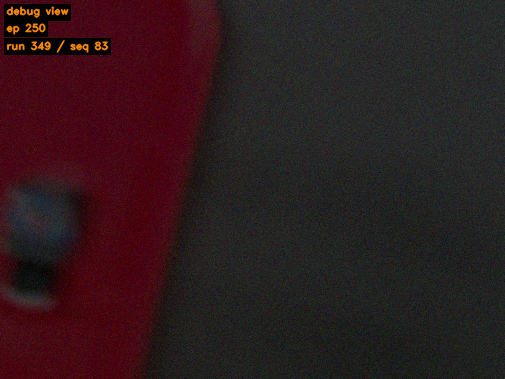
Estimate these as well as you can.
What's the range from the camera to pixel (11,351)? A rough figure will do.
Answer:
about 0.38m
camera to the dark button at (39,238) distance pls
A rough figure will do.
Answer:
about 0.33m
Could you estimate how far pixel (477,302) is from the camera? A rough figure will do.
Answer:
about 0.36m
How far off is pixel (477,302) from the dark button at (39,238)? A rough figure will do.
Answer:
about 0.25m
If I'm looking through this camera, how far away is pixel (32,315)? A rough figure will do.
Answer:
about 0.38m
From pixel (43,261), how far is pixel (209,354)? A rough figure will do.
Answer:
about 0.12m
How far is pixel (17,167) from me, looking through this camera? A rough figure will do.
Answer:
about 0.35m
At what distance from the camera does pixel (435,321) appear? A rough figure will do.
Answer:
about 0.36m
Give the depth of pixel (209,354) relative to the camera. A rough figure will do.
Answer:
about 0.38m
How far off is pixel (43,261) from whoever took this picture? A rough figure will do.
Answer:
about 0.33m
